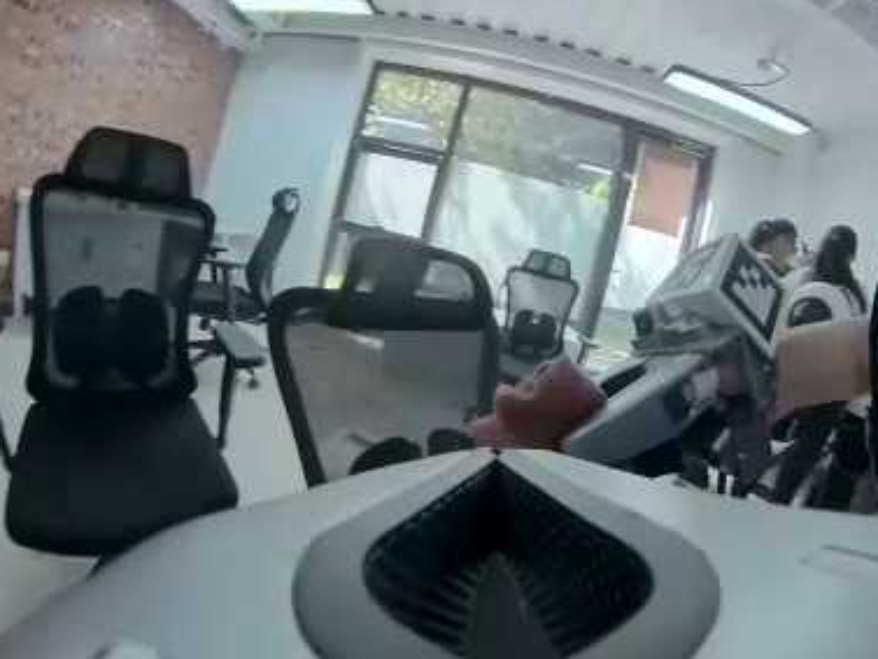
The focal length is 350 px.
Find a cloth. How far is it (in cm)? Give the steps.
Location: (543, 401)
Edge pixels: (510, 385), (560, 440)
Size in pixels = √((560 - 510)² + (440 - 385)²) = 74 px
Real size ≈ 4.2 cm
Distance from the camera = focal length · real size / size in pixels = 350 · 4.2 / 74 = 19.9 cm
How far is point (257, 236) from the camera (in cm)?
294.3
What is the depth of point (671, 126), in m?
3.117
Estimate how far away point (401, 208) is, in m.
3.295
